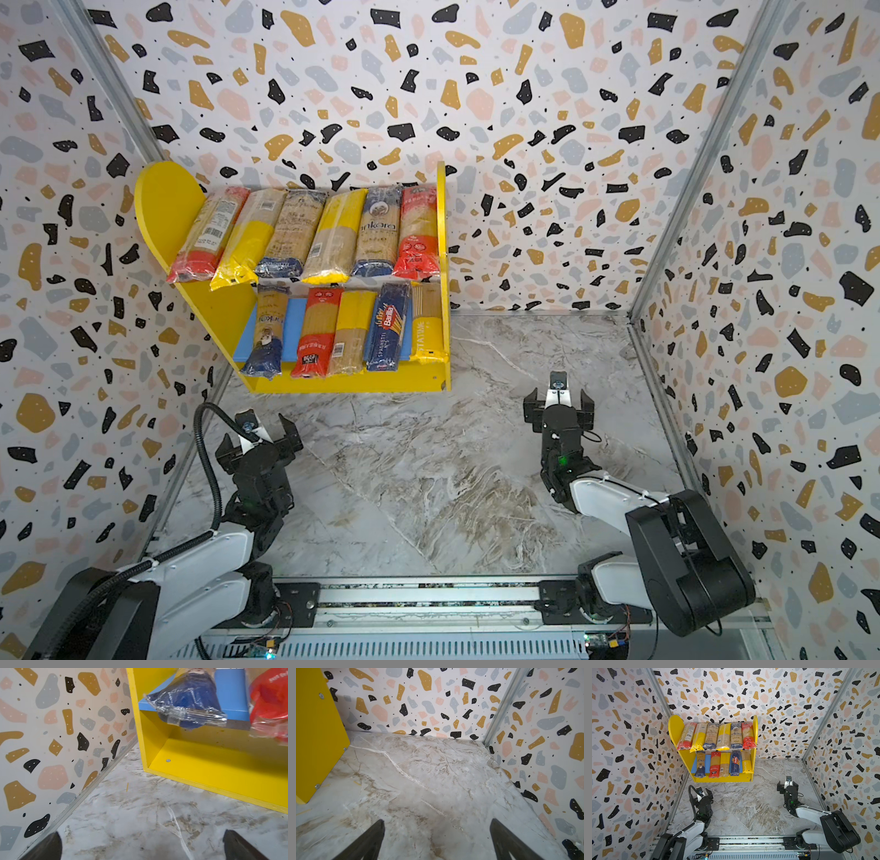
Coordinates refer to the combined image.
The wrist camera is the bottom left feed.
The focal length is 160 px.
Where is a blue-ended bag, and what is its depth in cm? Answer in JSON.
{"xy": [190, 704], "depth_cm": 16.4}
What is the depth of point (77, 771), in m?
0.37
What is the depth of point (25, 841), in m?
0.30
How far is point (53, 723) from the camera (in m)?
0.31
